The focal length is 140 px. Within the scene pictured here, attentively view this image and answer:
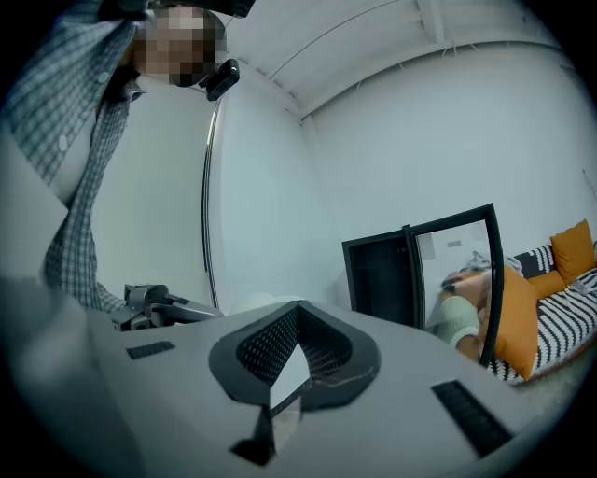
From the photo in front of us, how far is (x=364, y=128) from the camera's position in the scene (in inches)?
40.89

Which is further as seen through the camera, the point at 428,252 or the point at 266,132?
the point at 266,132

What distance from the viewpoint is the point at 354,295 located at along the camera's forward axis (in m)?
0.720

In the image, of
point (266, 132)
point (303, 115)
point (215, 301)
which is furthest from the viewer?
point (303, 115)

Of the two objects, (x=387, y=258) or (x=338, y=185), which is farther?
(x=338, y=185)

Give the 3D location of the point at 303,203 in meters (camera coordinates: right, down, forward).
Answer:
(0.043, -0.254, 1.121)

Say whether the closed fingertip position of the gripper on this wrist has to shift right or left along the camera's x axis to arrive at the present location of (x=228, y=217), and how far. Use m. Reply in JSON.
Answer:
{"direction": "left", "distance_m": 0.332}

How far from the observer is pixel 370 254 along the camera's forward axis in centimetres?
93.0

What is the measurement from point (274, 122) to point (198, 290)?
144.1 centimetres

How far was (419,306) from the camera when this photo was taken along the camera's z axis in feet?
1.528

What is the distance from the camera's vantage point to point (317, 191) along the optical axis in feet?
4.392

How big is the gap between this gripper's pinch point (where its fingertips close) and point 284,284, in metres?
0.747

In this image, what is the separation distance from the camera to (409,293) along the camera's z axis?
748 millimetres

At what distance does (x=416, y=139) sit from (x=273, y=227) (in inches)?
50.34

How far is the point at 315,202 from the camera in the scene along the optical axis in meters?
1.267

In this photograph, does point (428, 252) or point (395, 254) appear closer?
point (428, 252)

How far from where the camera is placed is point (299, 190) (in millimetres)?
1124

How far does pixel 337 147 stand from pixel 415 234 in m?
1.134

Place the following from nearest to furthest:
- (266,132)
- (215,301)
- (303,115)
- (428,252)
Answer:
(428,252)
(215,301)
(266,132)
(303,115)

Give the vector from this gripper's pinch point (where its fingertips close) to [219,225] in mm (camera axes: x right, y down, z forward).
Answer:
(-362, -99, 505)

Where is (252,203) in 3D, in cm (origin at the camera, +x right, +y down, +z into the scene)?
(-25.9, -17.6, 76.1)

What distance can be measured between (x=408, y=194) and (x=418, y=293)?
2.426 feet

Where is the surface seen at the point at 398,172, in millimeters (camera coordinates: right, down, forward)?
(775, -487, 899)

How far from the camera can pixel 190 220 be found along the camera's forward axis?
2.244 feet

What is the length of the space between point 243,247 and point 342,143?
1.288 metres

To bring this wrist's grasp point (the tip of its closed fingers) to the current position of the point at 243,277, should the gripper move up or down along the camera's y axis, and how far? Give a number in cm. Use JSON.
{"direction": "down", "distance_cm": 15.0}

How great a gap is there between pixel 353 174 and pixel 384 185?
29.6 centimetres
